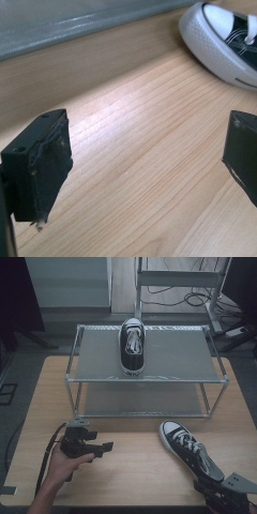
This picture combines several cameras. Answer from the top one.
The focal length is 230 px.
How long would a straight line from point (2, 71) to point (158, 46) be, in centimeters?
16.5
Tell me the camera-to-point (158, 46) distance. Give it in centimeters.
26.7
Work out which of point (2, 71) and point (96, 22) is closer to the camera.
point (2, 71)
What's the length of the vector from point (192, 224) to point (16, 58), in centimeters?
19.8
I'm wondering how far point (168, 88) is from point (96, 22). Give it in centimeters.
10.3
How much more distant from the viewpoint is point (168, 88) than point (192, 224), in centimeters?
6.1
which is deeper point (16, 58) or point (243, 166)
point (16, 58)
